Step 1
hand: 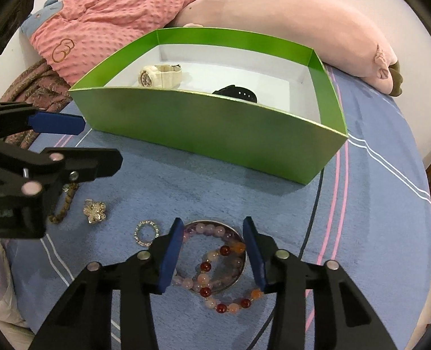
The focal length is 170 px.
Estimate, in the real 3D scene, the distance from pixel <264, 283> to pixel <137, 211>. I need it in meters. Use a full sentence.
The vector from pixel <264, 283> to pixel <137, 211> has a length of 0.12 m.
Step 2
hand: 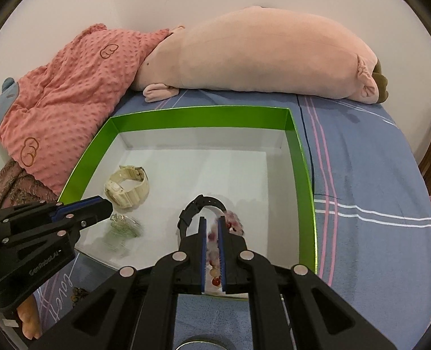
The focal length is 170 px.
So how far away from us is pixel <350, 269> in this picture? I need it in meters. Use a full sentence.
Pixel <350, 269> lies at roughly 0.13 m from the camera.
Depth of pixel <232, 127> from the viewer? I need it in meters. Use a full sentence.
In camera coordinates, pixel <232, 127> has a depth of 0.23 m.
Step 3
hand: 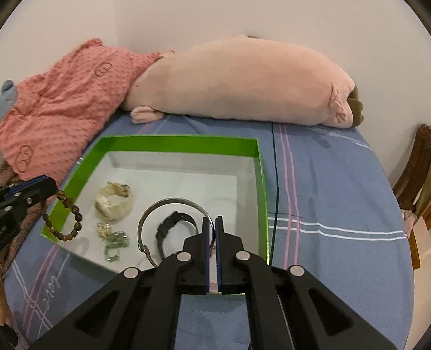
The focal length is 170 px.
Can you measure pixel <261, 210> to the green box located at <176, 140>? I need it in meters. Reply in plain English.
Straight-line distance, pixel <261, 210> to the green box located at <176, 140>: 0.16 m.
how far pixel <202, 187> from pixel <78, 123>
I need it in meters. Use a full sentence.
Pixel <202, 187> and pixel <78, 123> sit about 0.37 m from each other.
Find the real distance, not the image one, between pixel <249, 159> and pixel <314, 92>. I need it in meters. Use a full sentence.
The estimated distance from pixel <314, 92> to pixel <249, 159> is 0.24 m.
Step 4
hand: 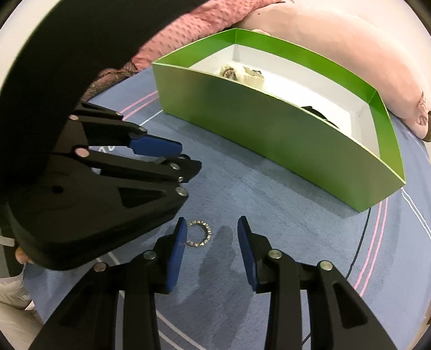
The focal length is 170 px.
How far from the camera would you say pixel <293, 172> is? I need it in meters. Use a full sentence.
The image puts pixel <293, 172> at a depth of 0.17 m.
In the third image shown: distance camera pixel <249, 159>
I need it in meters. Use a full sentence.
The range from the camera to pixel <249, 159> is 0.27 m.
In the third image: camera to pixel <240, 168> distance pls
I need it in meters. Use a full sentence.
Relative to the camera, pixel <240, 168> sits at a depth of 0.29 m.
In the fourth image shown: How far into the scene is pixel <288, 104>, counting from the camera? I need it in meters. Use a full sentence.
Judging by eye, pixel <288, 104> is 0.11 m from the camera.
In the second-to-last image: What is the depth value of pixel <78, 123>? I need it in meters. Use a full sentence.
The image puts pixel <78, 123> at a depth of 0.33 m.
